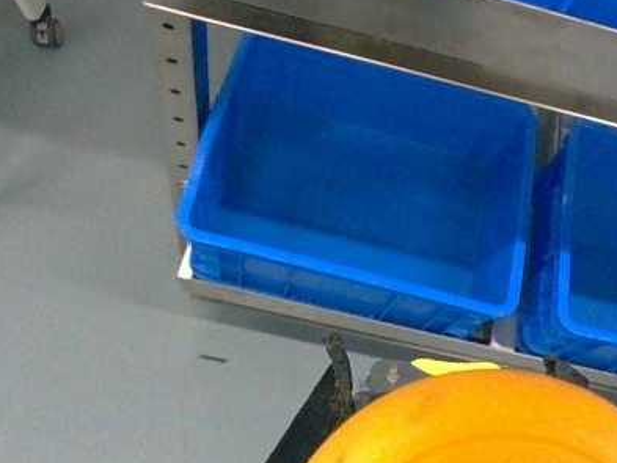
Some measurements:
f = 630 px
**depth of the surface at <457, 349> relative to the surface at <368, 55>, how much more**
36.7 centimeters

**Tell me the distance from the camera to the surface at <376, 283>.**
73.6 centimeters

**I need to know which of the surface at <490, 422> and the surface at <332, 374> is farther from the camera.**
the surface at <332, 374>

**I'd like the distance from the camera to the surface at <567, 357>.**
82.7 centimeters

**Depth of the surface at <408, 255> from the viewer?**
90.9 centimeters

